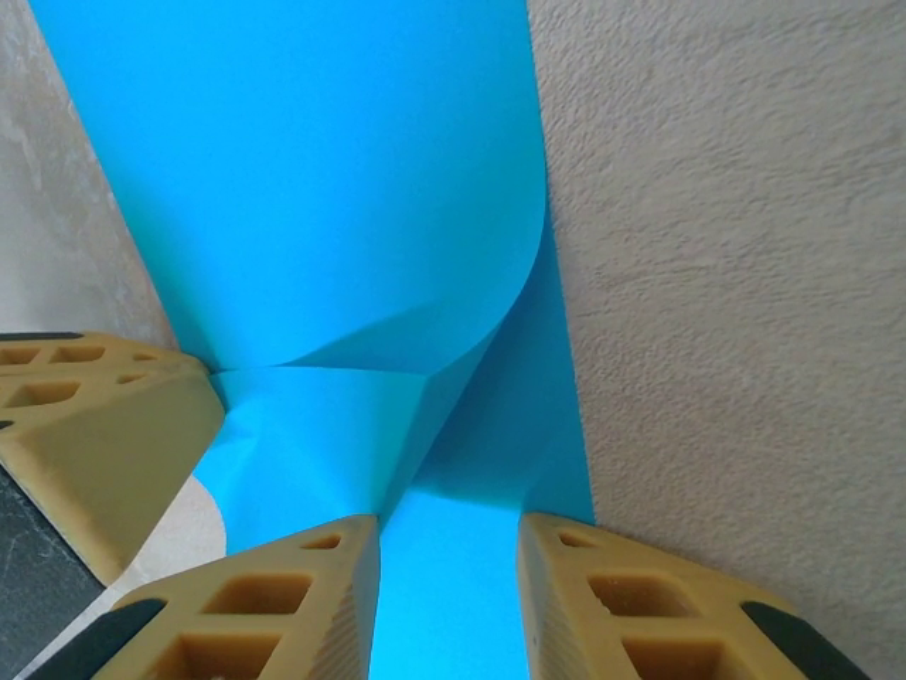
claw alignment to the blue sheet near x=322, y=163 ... 0.02 meters left; 0.06 meters up
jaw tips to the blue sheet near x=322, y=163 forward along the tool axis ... 0.02 meters
